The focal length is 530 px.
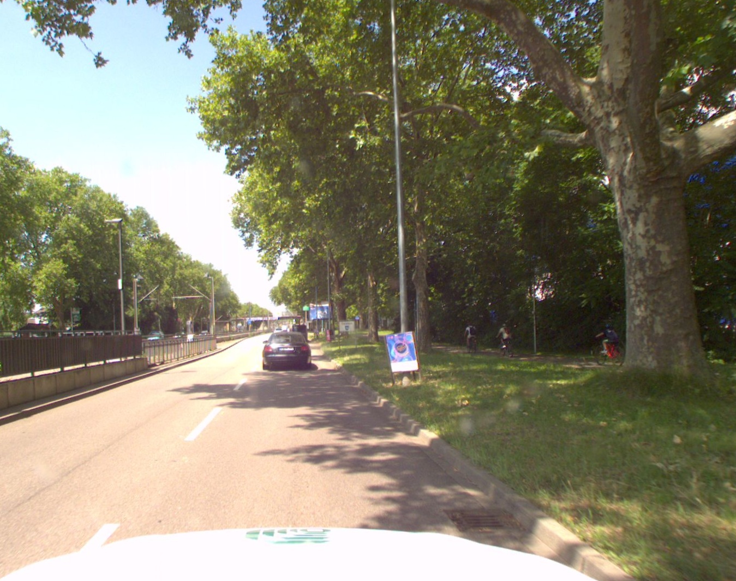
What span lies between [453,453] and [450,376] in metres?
6.32

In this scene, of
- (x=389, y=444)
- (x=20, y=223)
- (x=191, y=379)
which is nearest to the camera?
(x=389, y=444)

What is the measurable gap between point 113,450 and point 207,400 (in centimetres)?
450

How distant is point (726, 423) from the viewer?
21.1 feet

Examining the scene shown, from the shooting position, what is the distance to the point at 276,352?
18.2 metres

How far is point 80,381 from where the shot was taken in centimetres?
1186

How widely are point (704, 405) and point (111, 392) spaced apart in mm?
11049

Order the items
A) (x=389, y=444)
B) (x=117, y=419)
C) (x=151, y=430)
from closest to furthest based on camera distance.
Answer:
1. (x=389, y=444)
2. (x=151, y=430)
3. (x=117, y=419)

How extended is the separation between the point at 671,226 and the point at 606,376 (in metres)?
2.38

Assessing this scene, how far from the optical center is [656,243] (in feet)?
28.7

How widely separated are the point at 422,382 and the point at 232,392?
4.28 m

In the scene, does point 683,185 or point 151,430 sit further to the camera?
point 683,185

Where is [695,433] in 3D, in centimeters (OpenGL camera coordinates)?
(326, -146, -596)

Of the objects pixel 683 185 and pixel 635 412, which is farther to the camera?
pixel 683 185

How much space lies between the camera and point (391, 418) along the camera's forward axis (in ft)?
28.5

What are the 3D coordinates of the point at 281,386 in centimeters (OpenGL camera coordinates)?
(-229, -244, -1330)

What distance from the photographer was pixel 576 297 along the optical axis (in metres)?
26.8

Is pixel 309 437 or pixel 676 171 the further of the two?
pixel 676 171

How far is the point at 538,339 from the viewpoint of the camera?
3590 centimetres

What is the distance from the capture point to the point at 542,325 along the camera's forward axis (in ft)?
117

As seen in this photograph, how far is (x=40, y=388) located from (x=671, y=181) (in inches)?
458

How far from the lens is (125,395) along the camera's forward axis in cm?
1108

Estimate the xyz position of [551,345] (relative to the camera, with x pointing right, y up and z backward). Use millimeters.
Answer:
(10728, -3403, -34326)
